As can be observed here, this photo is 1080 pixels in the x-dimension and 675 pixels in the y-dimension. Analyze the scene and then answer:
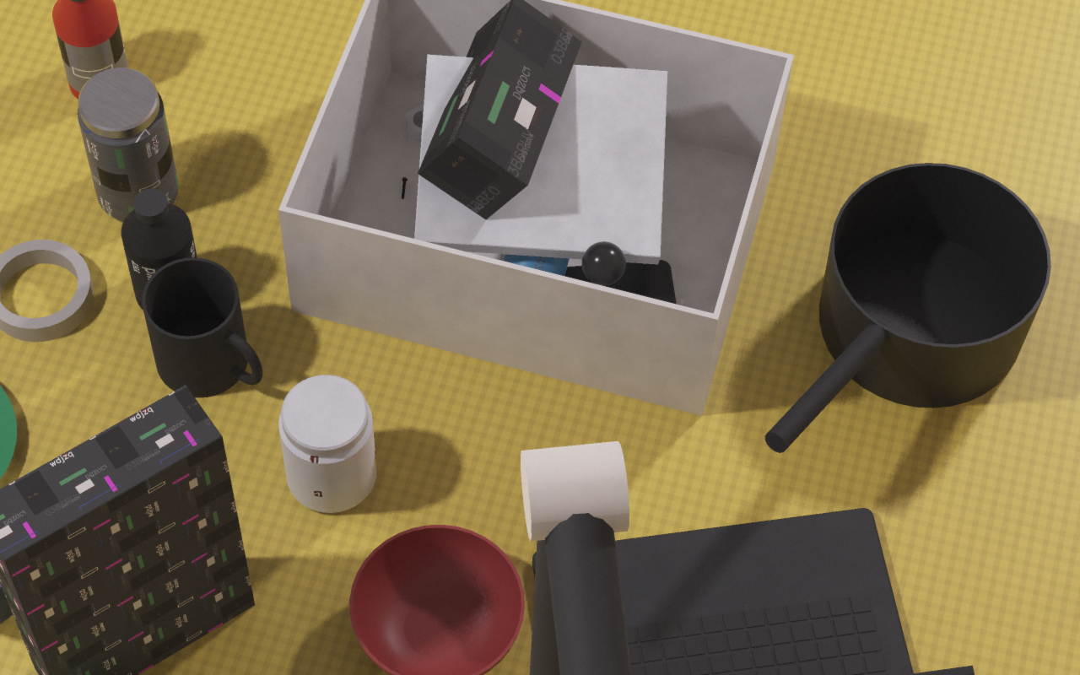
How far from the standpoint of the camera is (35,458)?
216.8 centimetres

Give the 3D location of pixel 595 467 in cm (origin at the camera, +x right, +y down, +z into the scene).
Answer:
(3.1, 7.4, 135.3)

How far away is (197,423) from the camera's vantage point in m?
1.838

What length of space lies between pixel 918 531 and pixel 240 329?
639mm

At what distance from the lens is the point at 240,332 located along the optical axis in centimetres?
217.0

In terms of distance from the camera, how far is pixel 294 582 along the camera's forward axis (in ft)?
6.922

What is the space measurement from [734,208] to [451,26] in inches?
12.85

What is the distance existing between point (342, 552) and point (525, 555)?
0.163 metres

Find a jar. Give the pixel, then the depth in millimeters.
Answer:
(126, 139), 2187 millimeters

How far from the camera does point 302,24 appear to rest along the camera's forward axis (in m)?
2.432

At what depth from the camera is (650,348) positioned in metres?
2.131

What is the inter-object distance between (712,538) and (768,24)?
599mm

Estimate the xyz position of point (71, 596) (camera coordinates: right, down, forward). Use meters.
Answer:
(-0.369, 0.204, 1.879)

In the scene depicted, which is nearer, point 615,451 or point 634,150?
point 615,451

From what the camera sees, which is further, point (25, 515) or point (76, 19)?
point (76, 19)

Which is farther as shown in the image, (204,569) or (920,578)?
(920,578)

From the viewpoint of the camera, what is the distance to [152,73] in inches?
94.35

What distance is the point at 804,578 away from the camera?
2109mm
